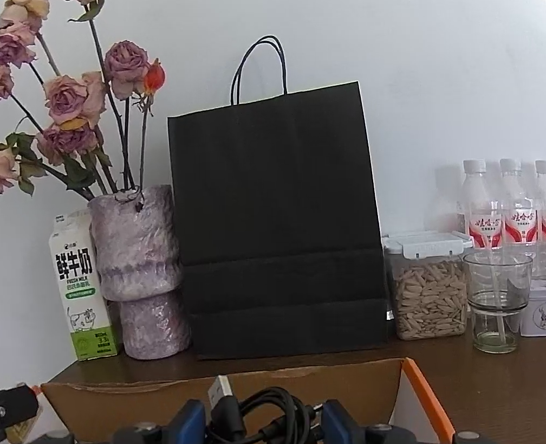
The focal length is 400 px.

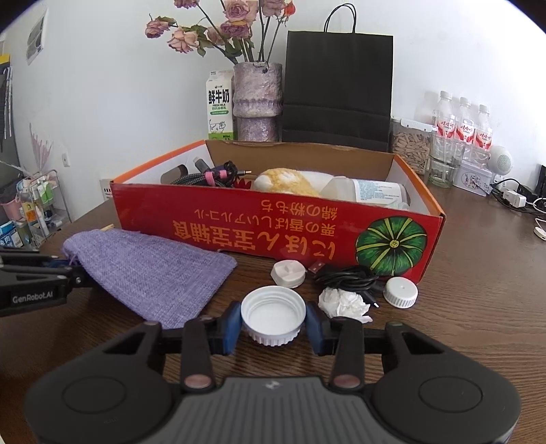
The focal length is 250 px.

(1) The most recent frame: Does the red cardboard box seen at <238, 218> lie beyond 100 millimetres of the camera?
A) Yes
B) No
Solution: A
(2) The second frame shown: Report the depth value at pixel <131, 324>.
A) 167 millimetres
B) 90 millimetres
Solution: A
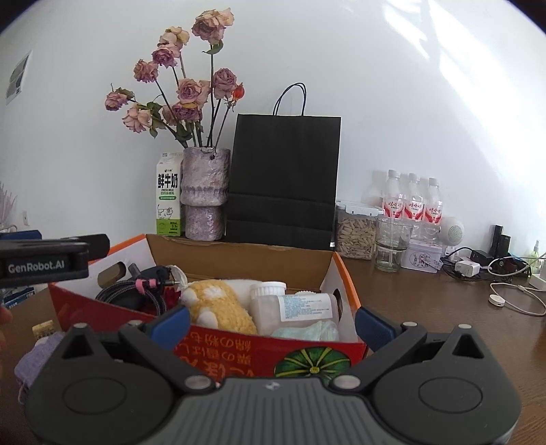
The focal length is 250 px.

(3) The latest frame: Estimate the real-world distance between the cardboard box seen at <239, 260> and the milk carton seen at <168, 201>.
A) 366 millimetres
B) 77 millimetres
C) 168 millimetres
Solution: A
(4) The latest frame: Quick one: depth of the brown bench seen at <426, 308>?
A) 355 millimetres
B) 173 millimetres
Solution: A
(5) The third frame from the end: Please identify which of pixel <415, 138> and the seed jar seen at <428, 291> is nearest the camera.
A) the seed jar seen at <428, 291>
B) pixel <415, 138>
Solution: A
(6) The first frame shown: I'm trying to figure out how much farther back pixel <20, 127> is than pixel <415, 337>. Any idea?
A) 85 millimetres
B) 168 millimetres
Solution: B
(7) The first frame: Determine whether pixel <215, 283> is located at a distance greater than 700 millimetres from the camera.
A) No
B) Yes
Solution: A
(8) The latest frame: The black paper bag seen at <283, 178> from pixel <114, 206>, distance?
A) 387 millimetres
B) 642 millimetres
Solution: B
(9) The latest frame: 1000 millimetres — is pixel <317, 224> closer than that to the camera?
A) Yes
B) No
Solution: A
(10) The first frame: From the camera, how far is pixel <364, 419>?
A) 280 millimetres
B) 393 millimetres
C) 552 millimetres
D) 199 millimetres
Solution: A
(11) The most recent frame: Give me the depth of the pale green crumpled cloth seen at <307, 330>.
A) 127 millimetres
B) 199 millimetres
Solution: B
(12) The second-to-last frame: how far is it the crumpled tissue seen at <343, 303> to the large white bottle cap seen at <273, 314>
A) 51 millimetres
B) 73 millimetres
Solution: A
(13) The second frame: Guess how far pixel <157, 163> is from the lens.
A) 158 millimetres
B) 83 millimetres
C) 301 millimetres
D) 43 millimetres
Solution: C
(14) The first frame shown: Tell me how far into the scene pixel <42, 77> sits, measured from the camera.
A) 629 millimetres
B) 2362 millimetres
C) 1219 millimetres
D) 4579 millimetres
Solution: A
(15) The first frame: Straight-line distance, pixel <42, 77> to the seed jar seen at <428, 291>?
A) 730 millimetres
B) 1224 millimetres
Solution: A
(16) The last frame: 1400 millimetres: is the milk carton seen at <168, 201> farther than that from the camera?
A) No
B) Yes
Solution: A
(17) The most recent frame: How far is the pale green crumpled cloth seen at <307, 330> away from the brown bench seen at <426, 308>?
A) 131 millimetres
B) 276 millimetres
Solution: B
